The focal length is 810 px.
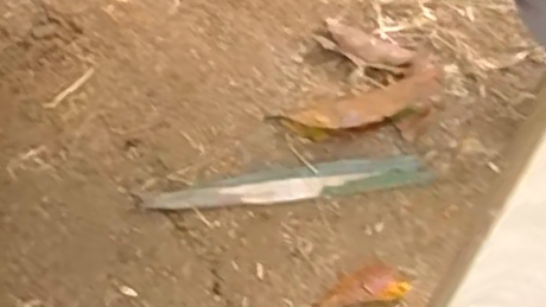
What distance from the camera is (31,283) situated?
529 millimetres

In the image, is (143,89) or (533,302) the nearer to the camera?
(533,302)

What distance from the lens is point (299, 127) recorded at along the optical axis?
0.56 meters

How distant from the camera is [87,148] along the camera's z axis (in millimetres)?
561

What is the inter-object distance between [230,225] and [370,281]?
9.9 centimetres

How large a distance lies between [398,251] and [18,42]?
302 mm

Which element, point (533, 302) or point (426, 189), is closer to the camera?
point (533, 302)

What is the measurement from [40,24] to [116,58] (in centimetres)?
6.0

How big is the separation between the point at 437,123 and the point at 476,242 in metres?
0.32

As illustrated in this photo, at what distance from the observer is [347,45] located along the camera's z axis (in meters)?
0.57

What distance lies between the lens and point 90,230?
1.789ft

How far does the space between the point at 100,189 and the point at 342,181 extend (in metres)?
0.16

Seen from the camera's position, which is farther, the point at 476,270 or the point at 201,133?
the point at 201,133

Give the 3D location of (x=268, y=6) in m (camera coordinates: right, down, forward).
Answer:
(-0.003, -0.108, 0.594)

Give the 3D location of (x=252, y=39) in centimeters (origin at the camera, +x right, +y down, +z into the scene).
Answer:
(-1.5, -8.2, 58.7)

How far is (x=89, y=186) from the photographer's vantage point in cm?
55.5

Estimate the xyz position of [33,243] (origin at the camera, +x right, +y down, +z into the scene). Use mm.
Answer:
(-158, 59, 540)

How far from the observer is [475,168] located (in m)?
0.56

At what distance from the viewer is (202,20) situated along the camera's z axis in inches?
23.23

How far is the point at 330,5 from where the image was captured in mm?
595

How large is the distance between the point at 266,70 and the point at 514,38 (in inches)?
7.10
